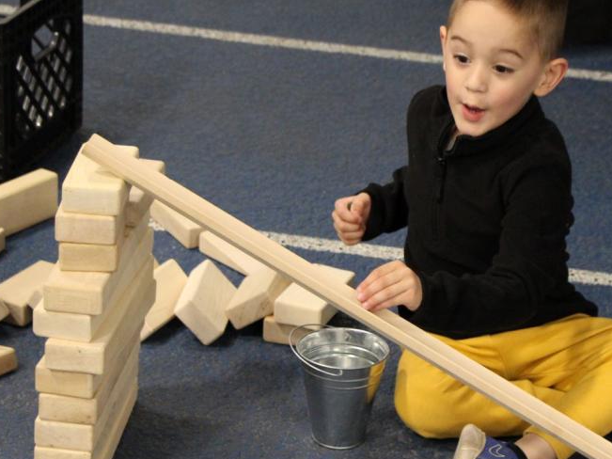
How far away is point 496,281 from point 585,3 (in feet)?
8.97

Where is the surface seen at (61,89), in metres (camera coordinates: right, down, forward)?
(-0.75, -0.43, 4.14)

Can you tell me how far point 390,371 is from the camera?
3.15m

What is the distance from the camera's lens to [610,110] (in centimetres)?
470

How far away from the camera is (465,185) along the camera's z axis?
2.78 meters

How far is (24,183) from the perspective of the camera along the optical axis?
11.9 ft

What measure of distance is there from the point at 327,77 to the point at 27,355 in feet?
6.69

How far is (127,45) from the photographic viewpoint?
495cm

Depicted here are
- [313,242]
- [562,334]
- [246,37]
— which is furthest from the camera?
[246,37]

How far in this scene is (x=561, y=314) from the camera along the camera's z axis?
116 inches

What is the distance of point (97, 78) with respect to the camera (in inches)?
184

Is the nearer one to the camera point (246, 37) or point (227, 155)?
point (227, 155)

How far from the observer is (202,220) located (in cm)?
245

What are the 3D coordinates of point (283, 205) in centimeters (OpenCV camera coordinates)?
(-6, -7, 386)

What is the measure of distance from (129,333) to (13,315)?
22.1 inches

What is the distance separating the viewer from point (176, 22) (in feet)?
17.1

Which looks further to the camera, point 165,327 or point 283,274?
point 165,327

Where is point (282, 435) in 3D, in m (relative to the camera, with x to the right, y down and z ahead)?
(-0.05, 0.44, 2.88)

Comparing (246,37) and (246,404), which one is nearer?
(246,404)

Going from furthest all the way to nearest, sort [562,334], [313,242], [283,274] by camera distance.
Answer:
[313,242]
[562,334]
[283,274]

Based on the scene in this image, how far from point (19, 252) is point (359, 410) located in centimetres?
118

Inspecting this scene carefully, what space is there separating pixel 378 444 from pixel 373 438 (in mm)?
25

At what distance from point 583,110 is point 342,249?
4.66 ft
